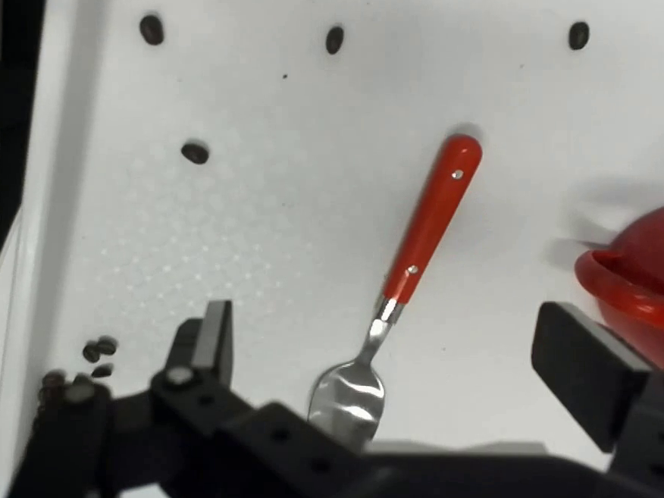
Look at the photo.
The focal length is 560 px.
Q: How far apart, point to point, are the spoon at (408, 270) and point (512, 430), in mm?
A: I get 132 millimeters.
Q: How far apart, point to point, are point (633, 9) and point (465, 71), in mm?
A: I get 73 millimeters.
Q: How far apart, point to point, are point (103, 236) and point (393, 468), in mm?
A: I get 221 millimeters.
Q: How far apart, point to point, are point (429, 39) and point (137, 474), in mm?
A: I get 212 millimeters.
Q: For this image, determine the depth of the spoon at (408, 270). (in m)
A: Depth: 0.287 meters.
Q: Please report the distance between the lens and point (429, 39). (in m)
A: About 0.250 meters from the camera.
